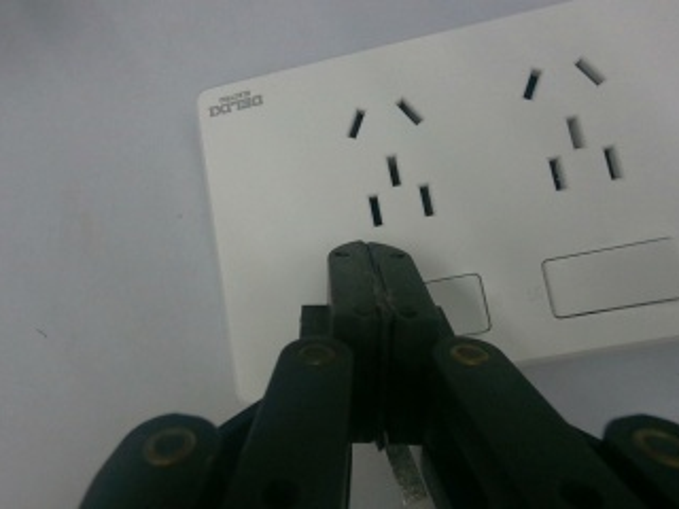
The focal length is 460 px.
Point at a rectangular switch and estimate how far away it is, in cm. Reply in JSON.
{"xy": [614, 276], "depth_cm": 10.5}
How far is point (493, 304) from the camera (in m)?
0.11
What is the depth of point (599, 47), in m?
0.11
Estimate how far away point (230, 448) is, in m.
0.06
